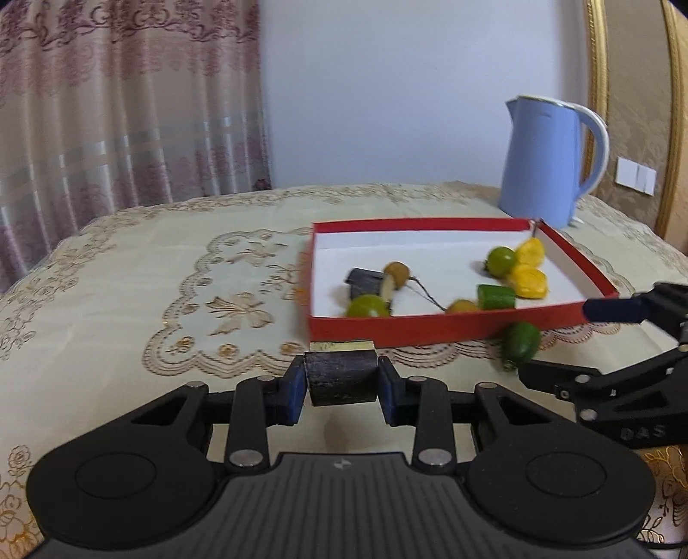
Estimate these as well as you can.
For this image, determine the depth of the point at (367, 201). Give it in inches.

22.0

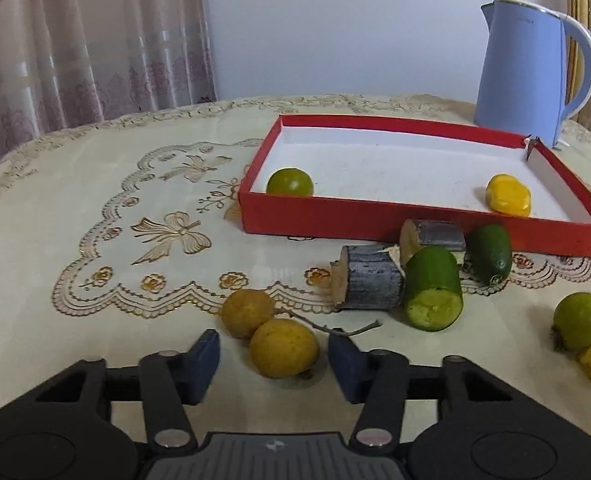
For this image, determine the depth of the point at (530, 350). Give it in inches.

6.1

